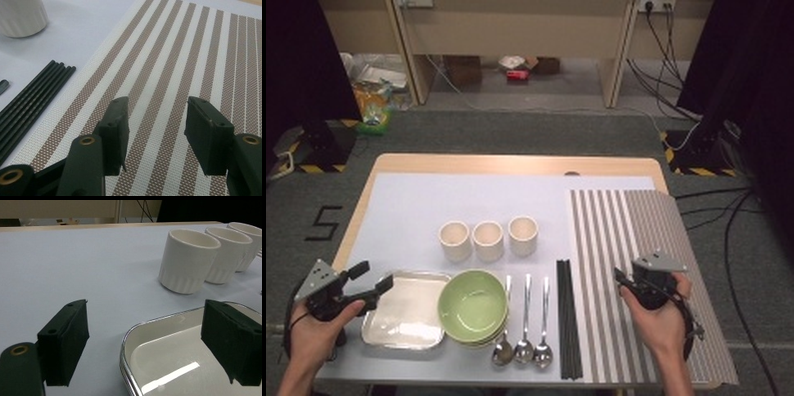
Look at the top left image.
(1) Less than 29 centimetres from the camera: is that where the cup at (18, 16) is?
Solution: Yes.
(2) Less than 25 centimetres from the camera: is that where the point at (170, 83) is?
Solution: Yes.
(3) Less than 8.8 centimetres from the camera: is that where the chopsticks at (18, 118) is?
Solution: No.
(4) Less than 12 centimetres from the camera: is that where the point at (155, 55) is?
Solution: No.
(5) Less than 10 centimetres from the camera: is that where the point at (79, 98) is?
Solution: No.
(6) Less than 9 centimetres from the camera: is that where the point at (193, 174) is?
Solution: No.
